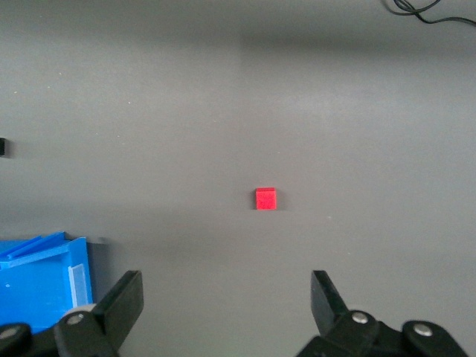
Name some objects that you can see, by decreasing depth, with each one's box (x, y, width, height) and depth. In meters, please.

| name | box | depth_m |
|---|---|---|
| blue plastic bin | [0, 232, 93, 101] | 0.620 |
| red cube | [256, 187, 21, 23] | 0.559 |

